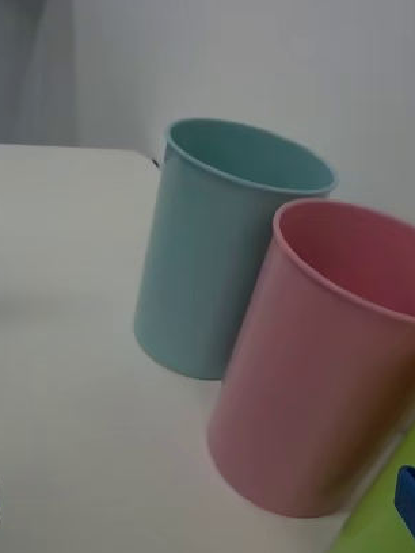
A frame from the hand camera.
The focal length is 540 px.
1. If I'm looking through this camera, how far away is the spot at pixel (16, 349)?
Depth: 52.0 cm.
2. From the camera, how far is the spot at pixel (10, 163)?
Looks like 87.2 cm.
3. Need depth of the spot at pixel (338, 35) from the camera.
Looks like 64.4 cm.
